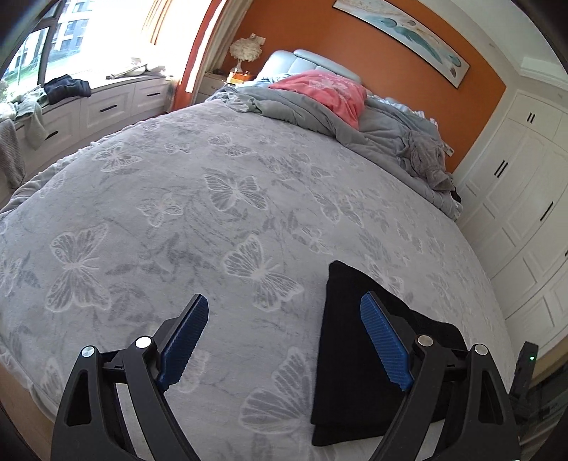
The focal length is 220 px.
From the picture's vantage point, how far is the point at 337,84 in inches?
44.17

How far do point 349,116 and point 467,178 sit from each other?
1.882m

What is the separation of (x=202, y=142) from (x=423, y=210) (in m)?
1.020

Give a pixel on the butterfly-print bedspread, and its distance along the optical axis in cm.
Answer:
(227, 213), 34.9 cm

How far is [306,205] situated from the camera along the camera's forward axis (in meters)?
0.475

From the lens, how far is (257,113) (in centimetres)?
85.5

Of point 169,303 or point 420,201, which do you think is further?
point 420,201

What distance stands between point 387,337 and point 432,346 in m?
0.022

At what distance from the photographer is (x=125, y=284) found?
0.199m

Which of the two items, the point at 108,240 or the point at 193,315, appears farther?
the point at 108,240

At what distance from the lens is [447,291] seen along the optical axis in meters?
0.504

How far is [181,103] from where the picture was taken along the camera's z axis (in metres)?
1.394

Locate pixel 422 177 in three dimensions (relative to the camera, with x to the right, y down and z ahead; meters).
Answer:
(0.916, -0.406, 1.220)

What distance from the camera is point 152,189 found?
0.311 meters

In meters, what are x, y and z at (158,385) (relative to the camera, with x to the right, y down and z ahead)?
(-0.042, 0.048, 0.051)

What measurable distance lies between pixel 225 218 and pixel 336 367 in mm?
271

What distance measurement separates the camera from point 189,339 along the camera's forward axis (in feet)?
0.274

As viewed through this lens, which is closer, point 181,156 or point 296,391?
point 296,391
